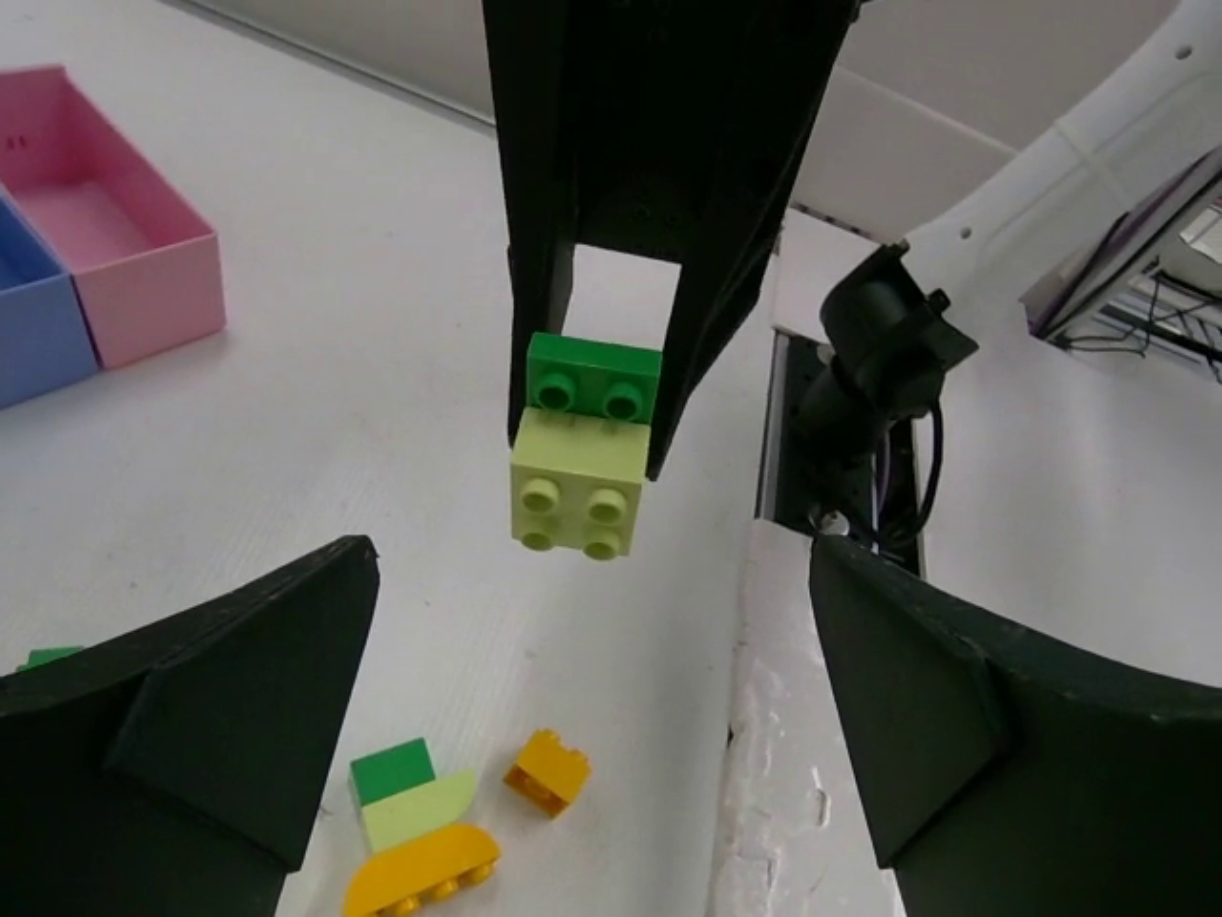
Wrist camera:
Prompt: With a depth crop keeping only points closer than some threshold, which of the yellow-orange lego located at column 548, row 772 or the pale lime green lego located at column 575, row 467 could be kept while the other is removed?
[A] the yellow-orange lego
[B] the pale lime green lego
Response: B

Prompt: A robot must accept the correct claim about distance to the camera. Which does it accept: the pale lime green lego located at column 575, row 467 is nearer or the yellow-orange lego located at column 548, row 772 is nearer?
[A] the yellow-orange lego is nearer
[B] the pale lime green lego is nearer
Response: B

